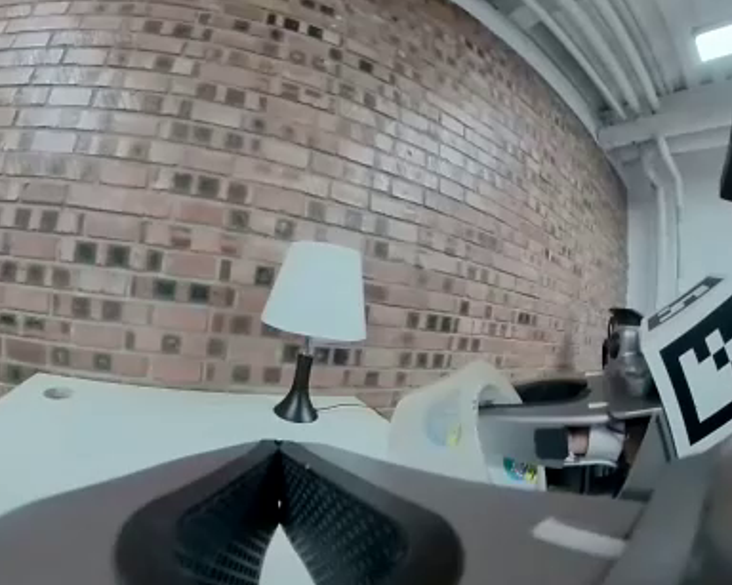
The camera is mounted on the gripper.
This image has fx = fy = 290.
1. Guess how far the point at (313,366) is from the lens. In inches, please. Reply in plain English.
The z-distance from the camera to the point at (313,366) is 27.6 in.
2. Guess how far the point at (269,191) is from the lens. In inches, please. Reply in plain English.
The z-distance from the camera to the point at (269,191) is 24.3 in.
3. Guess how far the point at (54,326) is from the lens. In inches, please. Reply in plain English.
The z-distance from the camera to the point at (54,326) is 14.3 in.
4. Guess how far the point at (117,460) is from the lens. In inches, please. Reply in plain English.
The z-distance from the camera to the point at (117,460) is 9.9 in.
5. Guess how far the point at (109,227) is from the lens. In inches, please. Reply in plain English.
The z-distance from the camera to the point at (109,227) is 16.8 in.
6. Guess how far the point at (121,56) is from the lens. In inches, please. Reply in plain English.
The z-distance from the camera to the point at (121,56) is 15.5 in.
